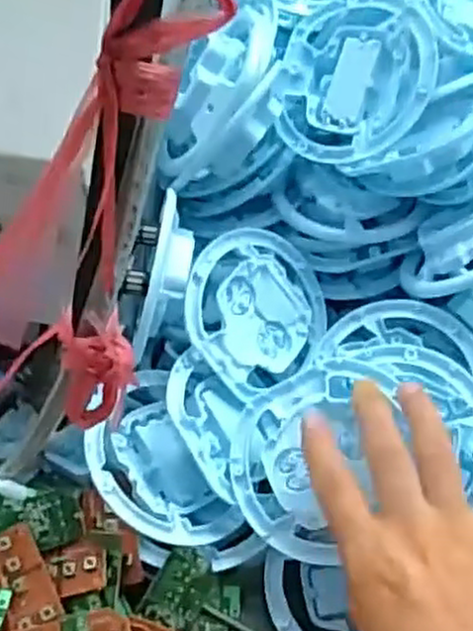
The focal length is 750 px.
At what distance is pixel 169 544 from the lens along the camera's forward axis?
0.400 m

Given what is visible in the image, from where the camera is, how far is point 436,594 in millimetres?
302

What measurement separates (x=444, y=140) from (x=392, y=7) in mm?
95

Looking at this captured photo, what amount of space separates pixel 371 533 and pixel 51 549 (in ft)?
0.592

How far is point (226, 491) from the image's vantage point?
0.406m

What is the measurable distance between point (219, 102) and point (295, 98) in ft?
0.266

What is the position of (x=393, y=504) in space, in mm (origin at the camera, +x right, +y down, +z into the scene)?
(69, 83, 327)

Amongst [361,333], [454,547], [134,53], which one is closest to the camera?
[134,53]

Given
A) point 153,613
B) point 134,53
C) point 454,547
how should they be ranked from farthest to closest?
point 153,613
point 454,547
point 134,53

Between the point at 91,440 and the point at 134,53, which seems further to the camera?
the point at 91,440

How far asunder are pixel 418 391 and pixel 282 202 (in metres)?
0.175

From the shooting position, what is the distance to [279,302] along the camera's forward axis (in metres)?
0.466

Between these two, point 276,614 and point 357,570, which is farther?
point 276,614

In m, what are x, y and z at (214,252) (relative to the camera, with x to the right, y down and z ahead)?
(-0.013, -0.038, 0.448)

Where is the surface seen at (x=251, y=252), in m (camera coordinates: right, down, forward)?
(0.009, -0.038, 0.456)

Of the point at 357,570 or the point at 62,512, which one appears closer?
the point at 357,570

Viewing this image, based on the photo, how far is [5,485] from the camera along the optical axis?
1.034 feet

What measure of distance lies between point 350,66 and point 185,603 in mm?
324

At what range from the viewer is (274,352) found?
46.3 centimetres

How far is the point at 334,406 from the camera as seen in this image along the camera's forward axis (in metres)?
0.398

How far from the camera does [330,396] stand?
402 mm

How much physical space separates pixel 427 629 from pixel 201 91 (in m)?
0.294

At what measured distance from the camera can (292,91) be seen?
1.559 feet
